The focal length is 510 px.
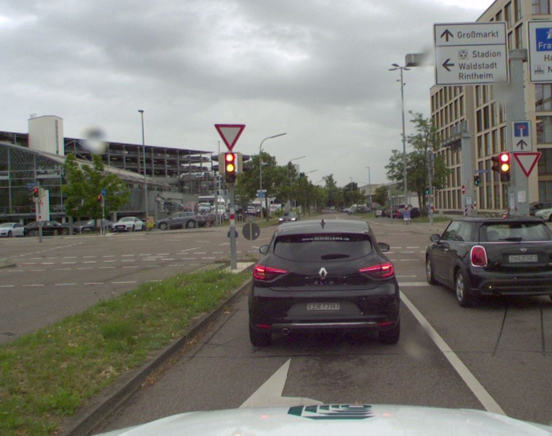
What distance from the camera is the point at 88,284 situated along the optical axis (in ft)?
40.4

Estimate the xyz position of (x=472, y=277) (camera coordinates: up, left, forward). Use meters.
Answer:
(-0.88, -2.95, 7.42)

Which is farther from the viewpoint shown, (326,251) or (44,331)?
(44,331)

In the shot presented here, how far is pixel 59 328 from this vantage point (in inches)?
260

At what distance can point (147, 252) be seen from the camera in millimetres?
21988

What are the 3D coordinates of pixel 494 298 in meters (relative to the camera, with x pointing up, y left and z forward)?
(-1.33, -3.67, 8.28)

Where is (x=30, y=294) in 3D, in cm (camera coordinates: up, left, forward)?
(-153, 493, 1098)

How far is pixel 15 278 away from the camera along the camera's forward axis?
47.9 feet

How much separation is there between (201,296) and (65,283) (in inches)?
216

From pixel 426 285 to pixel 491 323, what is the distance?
337cm

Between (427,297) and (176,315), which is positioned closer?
(176,315)

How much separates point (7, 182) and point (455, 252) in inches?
2569

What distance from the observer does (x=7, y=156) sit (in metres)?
63.5

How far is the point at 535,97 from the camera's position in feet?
174

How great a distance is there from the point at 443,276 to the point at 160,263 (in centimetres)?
1065

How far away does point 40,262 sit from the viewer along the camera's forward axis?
19.4 meters

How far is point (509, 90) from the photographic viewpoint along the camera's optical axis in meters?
14.1

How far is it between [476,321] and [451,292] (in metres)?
2.19

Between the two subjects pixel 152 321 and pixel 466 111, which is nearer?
pixel 152 321

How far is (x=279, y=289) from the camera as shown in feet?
18.2

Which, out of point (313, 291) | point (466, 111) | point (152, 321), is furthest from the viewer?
point (466, 111)

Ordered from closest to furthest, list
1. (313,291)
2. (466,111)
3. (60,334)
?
(313,291) → (60,334) → (466,111)

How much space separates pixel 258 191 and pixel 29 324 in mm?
50352
